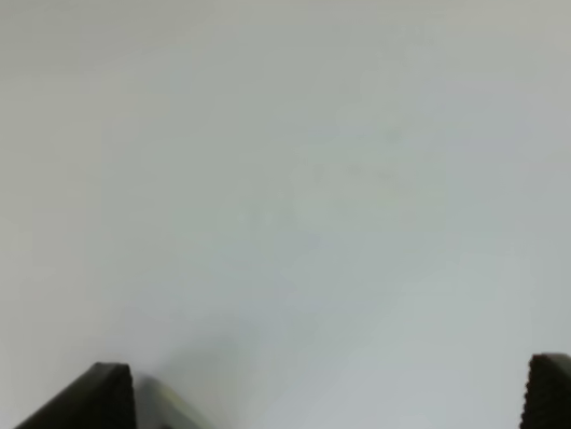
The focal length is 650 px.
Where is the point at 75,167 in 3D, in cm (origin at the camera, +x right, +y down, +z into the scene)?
(-10.1, -2.3, 32.1)

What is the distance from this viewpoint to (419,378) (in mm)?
367

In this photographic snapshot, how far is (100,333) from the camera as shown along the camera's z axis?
0.32m

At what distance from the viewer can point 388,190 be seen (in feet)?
1.20

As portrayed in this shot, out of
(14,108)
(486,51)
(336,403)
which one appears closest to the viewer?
(14,108)

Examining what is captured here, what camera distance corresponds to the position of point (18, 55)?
0.32m

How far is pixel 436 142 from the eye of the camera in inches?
14.79

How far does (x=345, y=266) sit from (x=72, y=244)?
140 millimetres

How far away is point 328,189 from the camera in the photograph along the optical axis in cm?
35.6

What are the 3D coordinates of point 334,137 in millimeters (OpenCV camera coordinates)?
(27, -42, 358)

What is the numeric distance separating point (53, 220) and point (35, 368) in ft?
0.23

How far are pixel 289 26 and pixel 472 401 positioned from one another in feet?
0.77

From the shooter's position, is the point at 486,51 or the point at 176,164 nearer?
the point at 176,164

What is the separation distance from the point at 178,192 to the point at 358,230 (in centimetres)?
10.0

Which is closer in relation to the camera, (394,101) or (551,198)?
(394,101)

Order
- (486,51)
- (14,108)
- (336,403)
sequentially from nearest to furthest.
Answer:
(14,108) < (336,403) < (486,51)

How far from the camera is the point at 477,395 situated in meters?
0.38

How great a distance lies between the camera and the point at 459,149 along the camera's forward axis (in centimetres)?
37.9

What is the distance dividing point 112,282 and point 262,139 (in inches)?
4.13

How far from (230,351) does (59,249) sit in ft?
0.32

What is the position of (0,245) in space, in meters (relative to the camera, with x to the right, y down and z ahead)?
(-0.131, 0.014, 0.310)

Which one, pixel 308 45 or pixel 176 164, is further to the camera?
pixel 308 45

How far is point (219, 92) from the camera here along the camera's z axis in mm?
342
